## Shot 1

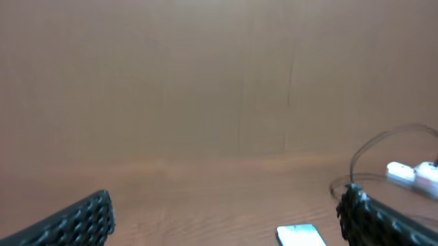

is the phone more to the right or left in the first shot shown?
right
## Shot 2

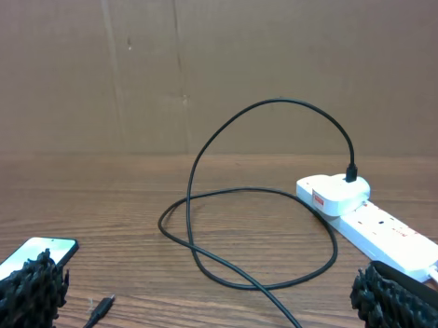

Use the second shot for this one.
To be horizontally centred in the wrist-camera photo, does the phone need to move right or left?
right
